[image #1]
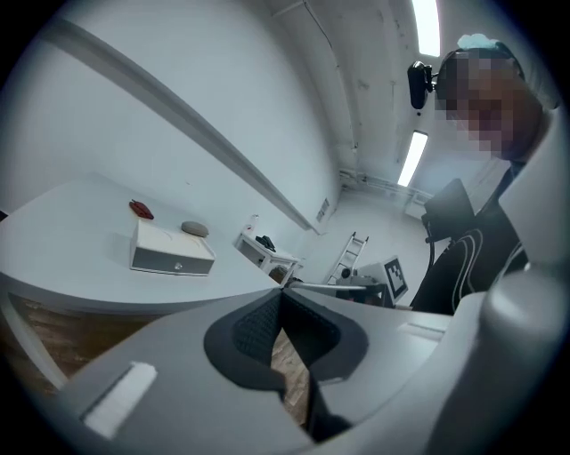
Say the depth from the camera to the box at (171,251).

0.9 feet.

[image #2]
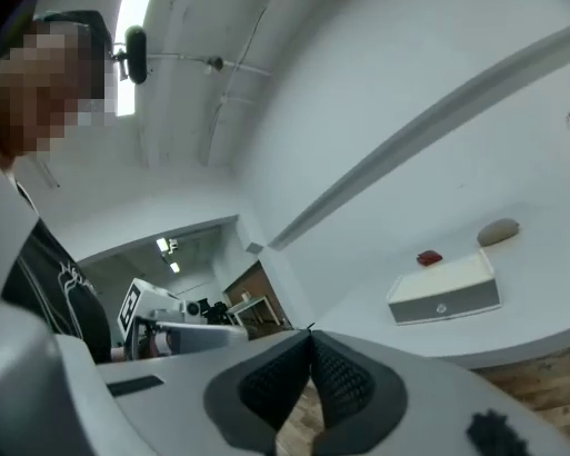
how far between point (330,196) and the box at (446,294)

4.5 feet.

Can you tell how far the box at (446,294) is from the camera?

0.7 feet.

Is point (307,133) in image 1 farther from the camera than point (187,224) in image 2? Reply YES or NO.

NO.

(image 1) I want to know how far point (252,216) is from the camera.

5.7 feet.

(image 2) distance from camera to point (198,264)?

18.0 feet.

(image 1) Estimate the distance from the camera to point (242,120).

3.2 feet.

